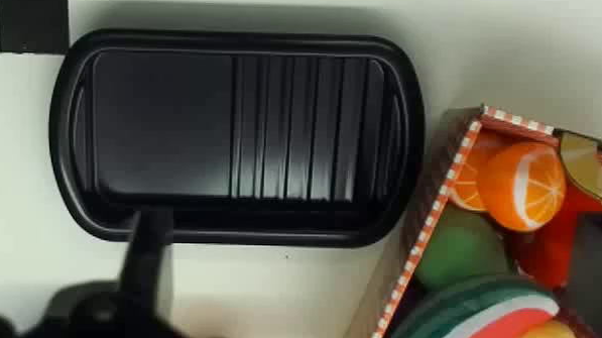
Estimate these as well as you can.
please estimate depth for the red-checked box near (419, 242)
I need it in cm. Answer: Approx. 45.6 cm.
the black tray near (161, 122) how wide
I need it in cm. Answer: Approx. 15.4 cm.
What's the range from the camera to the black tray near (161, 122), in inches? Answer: Approx. 21.2 in.
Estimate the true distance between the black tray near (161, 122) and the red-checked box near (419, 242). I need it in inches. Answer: Approx. 7.9 in.
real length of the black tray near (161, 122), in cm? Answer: Approx. 26.0 cm.
